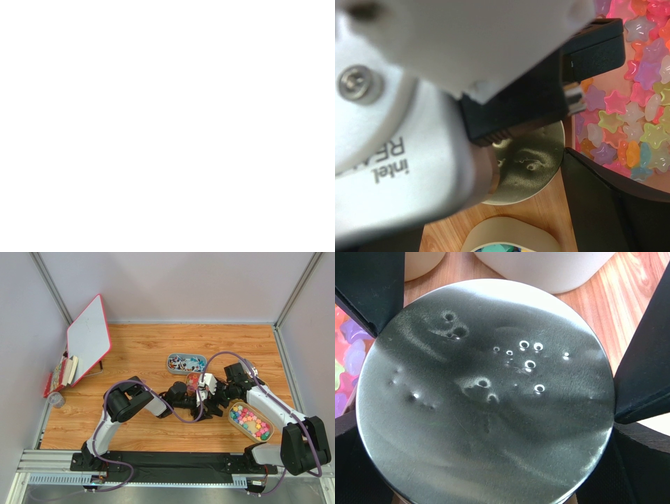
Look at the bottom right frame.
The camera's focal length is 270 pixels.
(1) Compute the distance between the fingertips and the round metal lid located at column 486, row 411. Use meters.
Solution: 0.073
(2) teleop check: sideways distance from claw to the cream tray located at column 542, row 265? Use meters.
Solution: right 0.032
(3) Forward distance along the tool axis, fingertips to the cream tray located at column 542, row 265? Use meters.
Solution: 0.059
